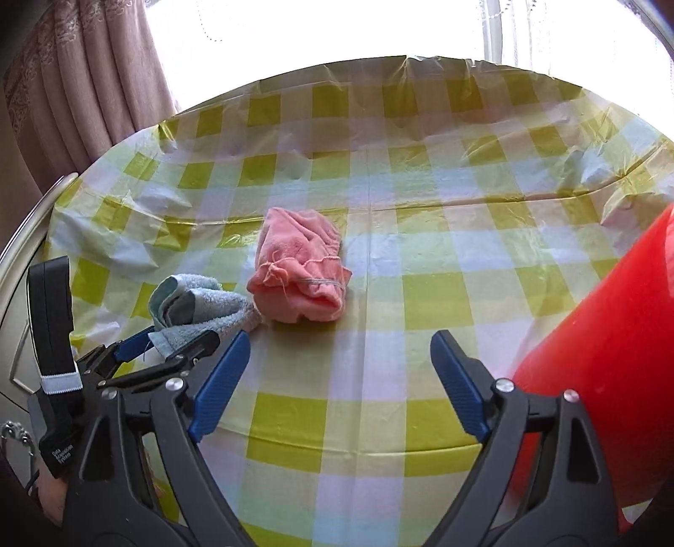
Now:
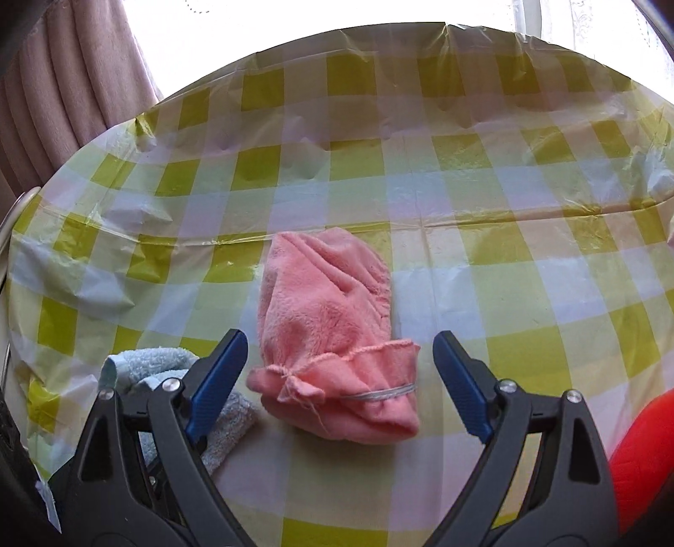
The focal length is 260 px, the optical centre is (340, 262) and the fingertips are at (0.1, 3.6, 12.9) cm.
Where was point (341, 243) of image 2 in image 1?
[311, 216]
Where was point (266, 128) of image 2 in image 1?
[265, 141]
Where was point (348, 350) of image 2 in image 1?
[304, 262]
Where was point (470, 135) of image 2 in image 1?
[419, 146]
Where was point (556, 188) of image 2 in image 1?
[483, 183]
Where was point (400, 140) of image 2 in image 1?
[364, 151]
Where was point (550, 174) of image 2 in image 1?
[480, 173]
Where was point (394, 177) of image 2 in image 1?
[356, 178]
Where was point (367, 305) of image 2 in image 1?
[320, 246]
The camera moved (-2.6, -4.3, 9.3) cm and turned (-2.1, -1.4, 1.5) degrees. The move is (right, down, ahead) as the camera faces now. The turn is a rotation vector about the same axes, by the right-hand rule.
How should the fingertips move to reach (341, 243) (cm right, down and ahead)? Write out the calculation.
Same point in image 1: (311, 216)
Lens distortion: small
With the camera's turn undone = (311, 216) rotated by (2.1, 1.4, -1.5) degrees = (316, 207)
Shift in y = 207 - 243 = -36 px
Pixels from centre = 207 - 262 = -55 px
Depth = (focal length × move down - pixels from centre × move ahead) / shift = (260 × (-4.3) - (-55) × 9.3) / (-36) = (-1118 - (-511.5)) / (-36) = -606.5 / (-36) = 16.8 cm
Right of the camera = (x - centre x) × depth / focal length = (341 - 340) × 16.8 / 260 = 0.1 cm
Down from the camera = (y - centre y) × depth / focal length = (243 - 262) × 16.8 / 260 = -1.2 cm
Offset = (right, down, depth) - fingertips = (0.1, -1.2, 16.8) - (0.1, 3.6, 12.9) = (0.0, -4.8, 3.9) cm
Between the fingers? no
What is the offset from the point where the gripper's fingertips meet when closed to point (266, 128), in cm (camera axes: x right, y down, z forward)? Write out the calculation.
Same point in image 1: (265, 141)
Lens distortion: too large to triangulate
Depth by eye ≈ 27.0 cm
Right of the camera ≈ -8.9 cm
Down from the camera ≈ -15.9 cm
Offset = (right, down, depth) - fingertips = (-8.9, -15.9, 27.0) - (0.1, 3.6, 12.9) = (-9.0, -19.5, 14.1) cm
Between the fingers? no
